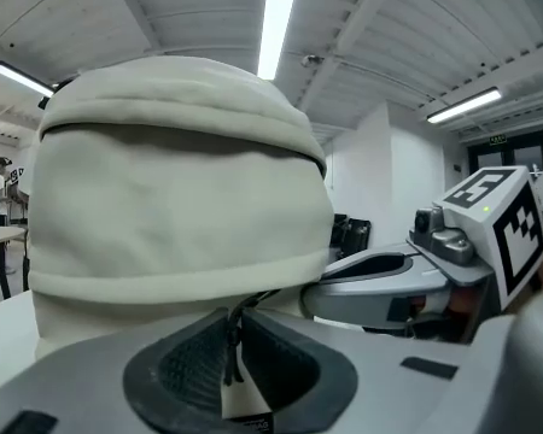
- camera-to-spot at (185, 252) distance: 11.6cm.
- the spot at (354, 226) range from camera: 349.9cm.
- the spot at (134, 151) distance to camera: 10.4cm.
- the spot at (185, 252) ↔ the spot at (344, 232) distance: 397.6cm.
